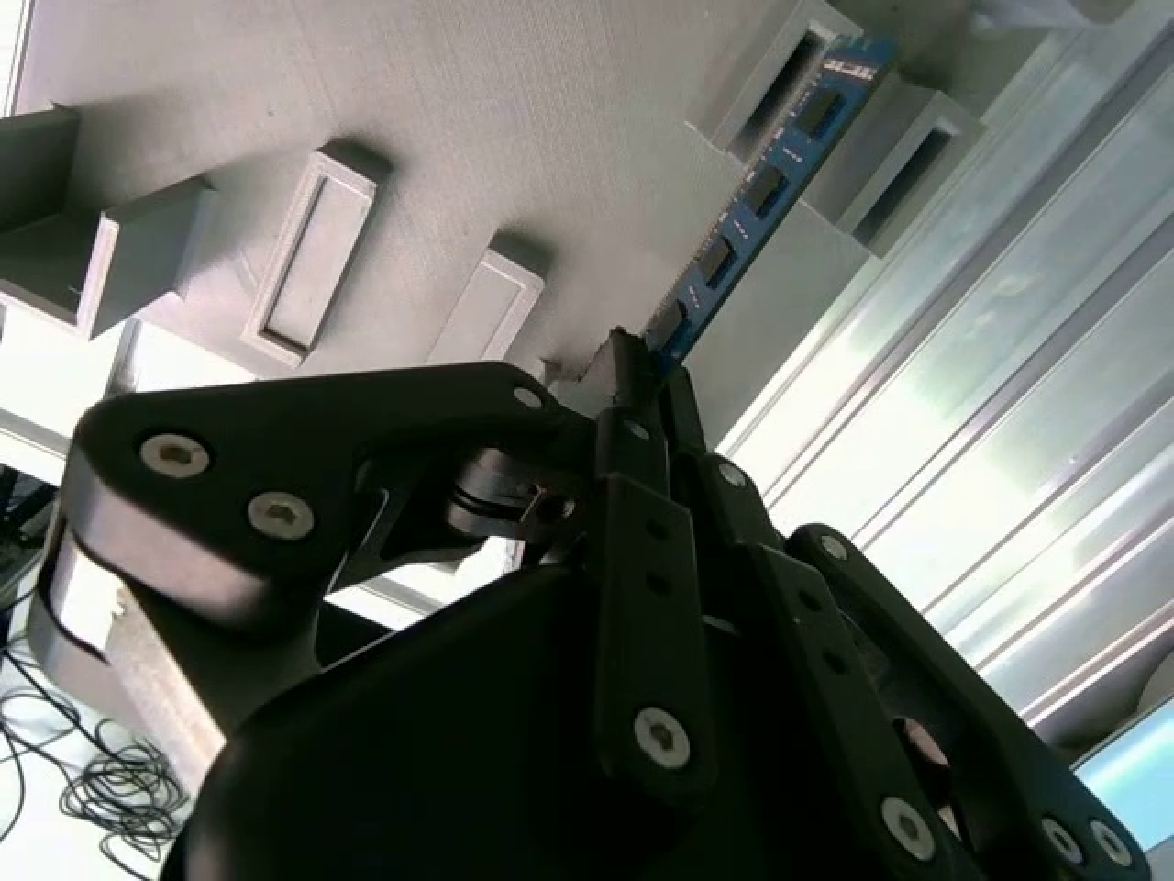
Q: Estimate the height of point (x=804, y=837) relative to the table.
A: About 15.5 cm.
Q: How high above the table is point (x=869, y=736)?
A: About 14.5 cm.
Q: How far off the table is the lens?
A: About 19.5 cm.
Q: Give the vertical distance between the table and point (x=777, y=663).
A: About 13.4 cm.
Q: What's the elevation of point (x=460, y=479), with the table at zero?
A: About 10.2 cm.
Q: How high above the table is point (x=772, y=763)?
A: About 14.7 cm.
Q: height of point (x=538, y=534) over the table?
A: About 10.8 cm.
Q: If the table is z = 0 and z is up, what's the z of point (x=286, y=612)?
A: About 14.2 cm.
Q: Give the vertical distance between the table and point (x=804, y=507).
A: About 0.0 cm.
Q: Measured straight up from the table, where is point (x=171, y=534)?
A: About 14.1 cm.
